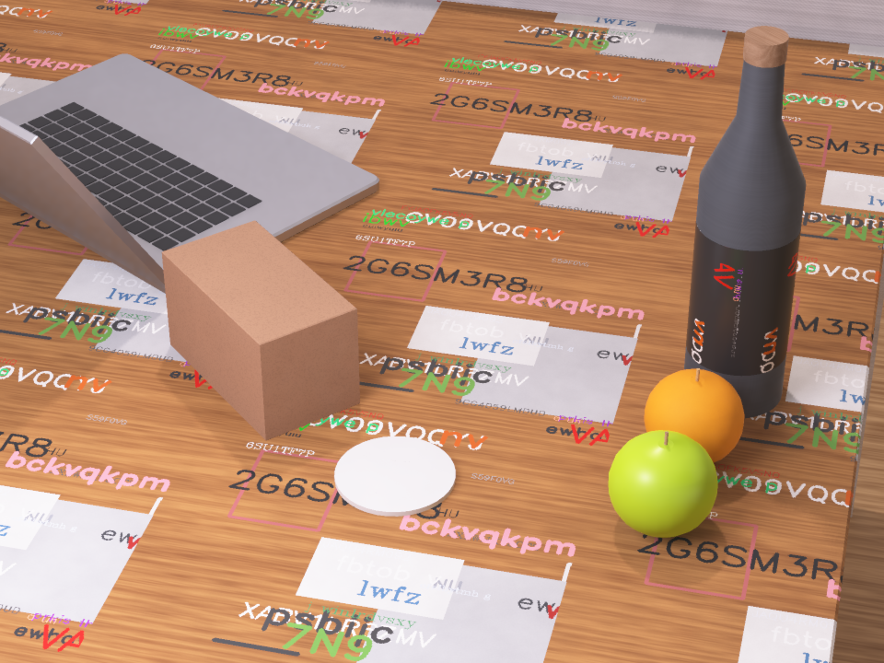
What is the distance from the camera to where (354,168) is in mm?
1834

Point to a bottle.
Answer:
[749,237]

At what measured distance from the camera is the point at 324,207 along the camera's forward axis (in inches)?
70.00

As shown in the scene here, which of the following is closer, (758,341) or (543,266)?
(758,341)

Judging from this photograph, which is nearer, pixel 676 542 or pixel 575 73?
pixel 676 542

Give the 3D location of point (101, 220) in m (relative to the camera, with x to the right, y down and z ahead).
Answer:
(-0.264, -0.086, 1.589)

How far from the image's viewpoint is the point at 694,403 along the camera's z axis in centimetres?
146.0

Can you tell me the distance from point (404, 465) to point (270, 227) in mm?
338

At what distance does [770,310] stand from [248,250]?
0.401 metres

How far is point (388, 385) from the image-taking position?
5.194 ft

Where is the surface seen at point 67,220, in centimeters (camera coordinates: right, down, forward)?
(-31.0, -9.2, 169.8)

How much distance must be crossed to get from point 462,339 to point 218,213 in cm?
27.1

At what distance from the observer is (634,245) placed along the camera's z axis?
68.86 inches

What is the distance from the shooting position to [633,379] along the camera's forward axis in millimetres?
1589

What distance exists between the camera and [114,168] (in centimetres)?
183.2

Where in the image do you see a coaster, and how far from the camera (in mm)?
(395, 476), 1484 mm

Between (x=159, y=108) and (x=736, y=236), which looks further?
(x=159, y=108)

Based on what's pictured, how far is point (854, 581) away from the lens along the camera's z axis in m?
2.299

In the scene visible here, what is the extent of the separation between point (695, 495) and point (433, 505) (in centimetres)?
19.1
